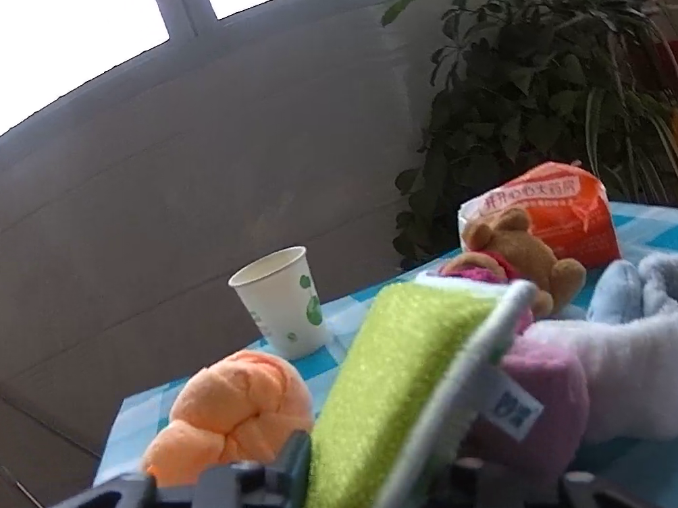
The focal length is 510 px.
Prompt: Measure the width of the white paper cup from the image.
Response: about 57 millimeters

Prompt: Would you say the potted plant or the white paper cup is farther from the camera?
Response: the potted plant

